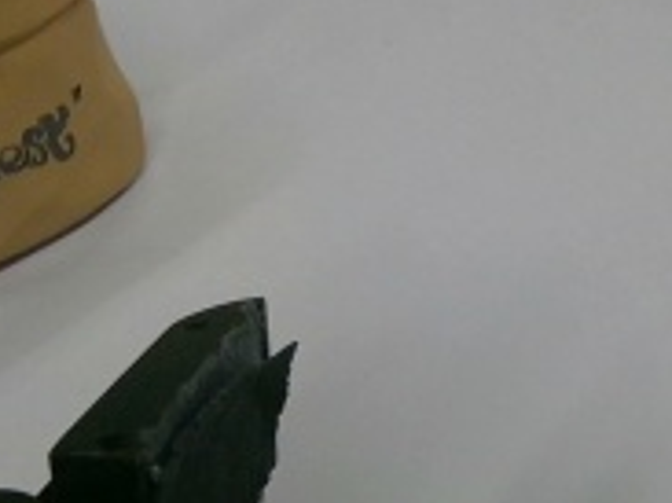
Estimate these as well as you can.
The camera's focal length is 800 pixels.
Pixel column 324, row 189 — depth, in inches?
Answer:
It's roughly 9.4 inches from the lens.
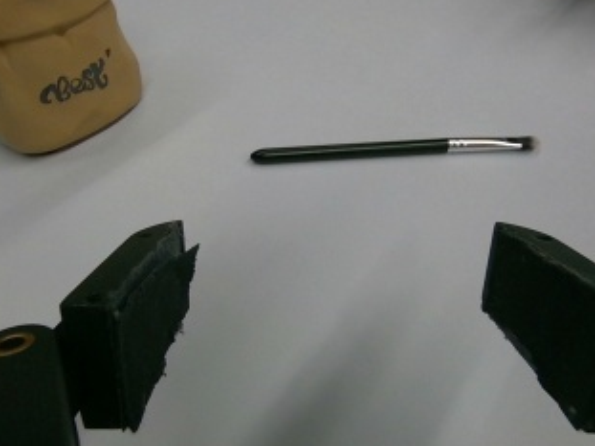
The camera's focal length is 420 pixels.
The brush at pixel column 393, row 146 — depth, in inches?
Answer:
It's roughly 8.5 inches from the lens.
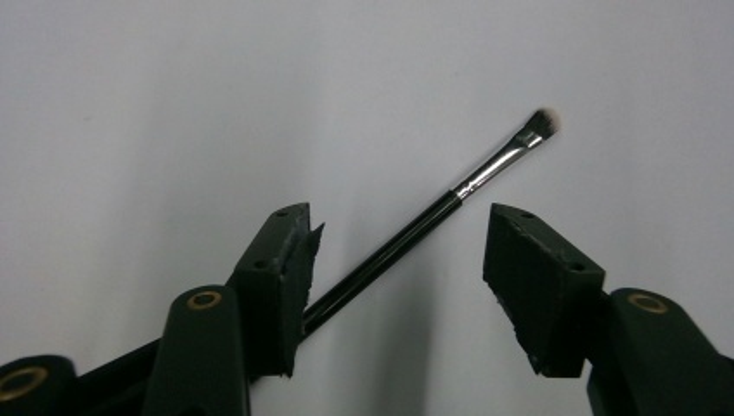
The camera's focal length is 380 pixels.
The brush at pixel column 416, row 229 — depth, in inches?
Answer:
It's roughly 5.4 inches from the lens.
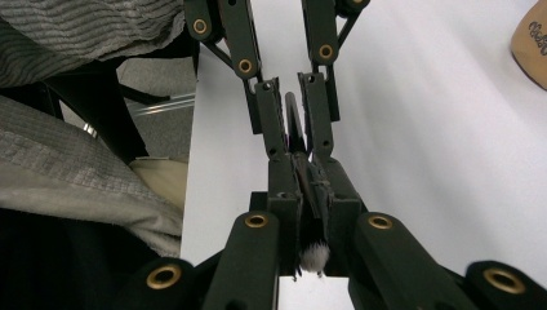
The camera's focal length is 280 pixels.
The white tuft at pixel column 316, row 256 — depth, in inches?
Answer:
It's roughly 3.2 inches from the lens.
